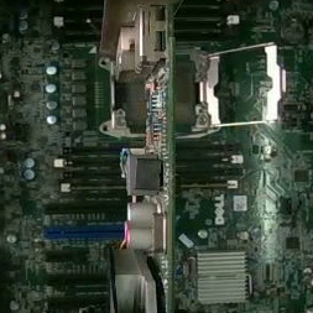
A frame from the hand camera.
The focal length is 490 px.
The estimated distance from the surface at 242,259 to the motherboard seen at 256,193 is 6 cm.
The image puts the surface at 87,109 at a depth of 41 cm.
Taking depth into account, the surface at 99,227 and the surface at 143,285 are 29 cm apart.
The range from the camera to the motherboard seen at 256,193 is 43 cm.
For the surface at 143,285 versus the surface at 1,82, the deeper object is the surface at 1,82.
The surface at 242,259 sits 42 cm from the camera.
